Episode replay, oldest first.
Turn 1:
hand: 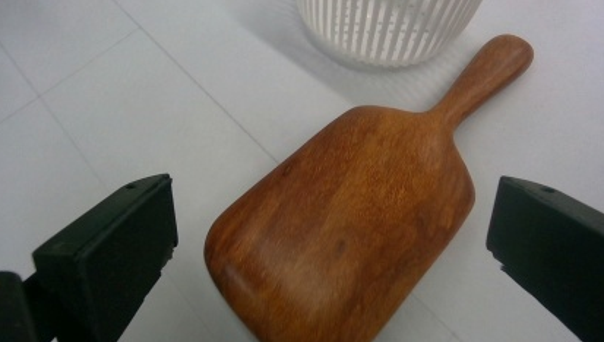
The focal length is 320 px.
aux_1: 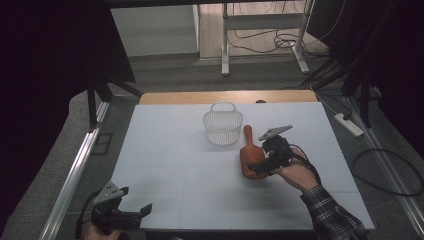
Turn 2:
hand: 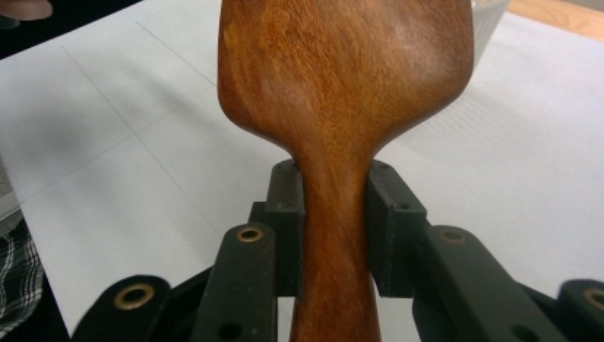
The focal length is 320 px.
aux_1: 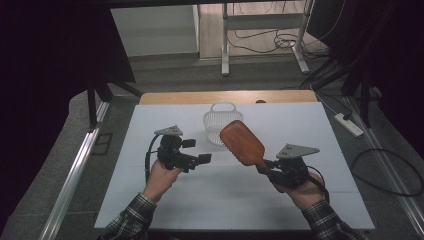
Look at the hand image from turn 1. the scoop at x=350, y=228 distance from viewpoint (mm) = 136
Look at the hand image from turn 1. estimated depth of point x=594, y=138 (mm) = 195
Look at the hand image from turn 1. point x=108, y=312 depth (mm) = 63
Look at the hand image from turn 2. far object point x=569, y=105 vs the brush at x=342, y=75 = point x=569, y=105
